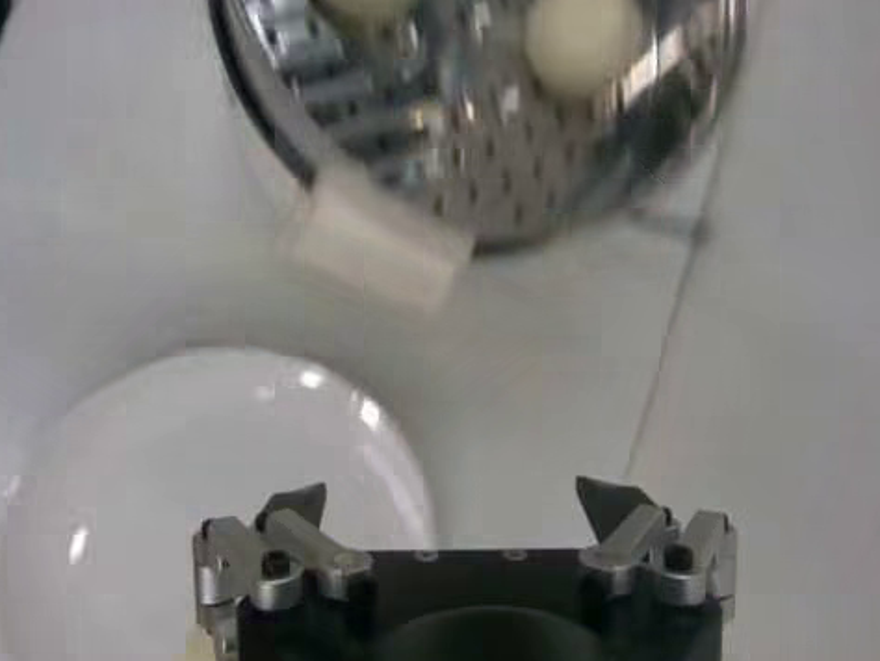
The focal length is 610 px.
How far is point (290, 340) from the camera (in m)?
0.483
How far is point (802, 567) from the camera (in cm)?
62.3
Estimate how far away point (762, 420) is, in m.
0.609
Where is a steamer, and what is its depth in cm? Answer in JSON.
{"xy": [479, 114], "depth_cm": 37.5}
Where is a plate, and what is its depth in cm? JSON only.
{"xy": [166, 483], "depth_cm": 45.2}
